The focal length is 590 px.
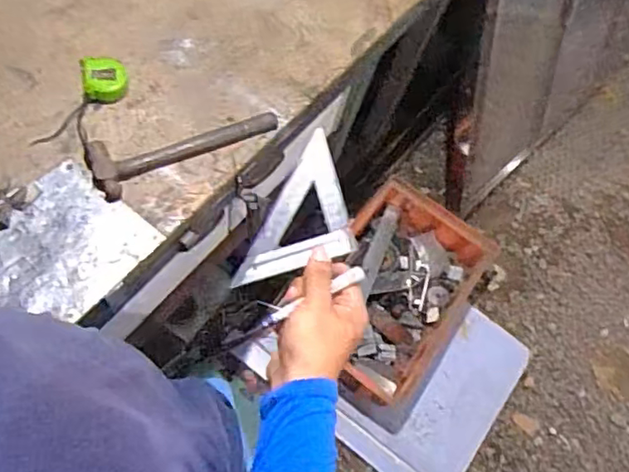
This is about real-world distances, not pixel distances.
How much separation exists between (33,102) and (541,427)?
1508 mm

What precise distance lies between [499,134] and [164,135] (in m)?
1.506

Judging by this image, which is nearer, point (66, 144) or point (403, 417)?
point (66, 144)

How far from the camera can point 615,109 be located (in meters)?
2.165

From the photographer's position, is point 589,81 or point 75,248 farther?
point 589,81

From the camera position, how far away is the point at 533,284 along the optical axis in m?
1.843

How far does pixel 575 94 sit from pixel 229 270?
142.2 centimetres

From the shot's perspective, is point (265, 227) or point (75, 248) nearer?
point (265, 227)

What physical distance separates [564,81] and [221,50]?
158.1 centimetres

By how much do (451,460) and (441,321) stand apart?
0.371 m

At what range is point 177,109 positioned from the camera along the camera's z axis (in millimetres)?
930

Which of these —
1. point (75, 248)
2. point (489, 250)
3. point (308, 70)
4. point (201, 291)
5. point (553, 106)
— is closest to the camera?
point (75, 248)

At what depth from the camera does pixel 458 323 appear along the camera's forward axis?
66.09 inches

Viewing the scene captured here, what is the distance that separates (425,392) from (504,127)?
3.298 ft

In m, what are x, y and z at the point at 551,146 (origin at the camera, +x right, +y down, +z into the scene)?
(0.810, -0.306, 2.022)

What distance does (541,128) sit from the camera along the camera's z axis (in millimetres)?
2052

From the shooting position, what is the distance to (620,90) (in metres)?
2.219

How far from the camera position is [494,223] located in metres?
1.953

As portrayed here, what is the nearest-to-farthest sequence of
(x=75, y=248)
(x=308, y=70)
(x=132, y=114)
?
(x=75, y=248) < (x=132, y=114) < (x=308, y=70)

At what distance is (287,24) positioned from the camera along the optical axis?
1012mm

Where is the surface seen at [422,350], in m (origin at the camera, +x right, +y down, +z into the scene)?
(0.295, 0.312, 1.616)

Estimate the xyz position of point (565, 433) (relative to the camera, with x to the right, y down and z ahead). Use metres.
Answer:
(0.709, 0.558, 1.666)

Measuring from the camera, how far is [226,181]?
0.908 meters
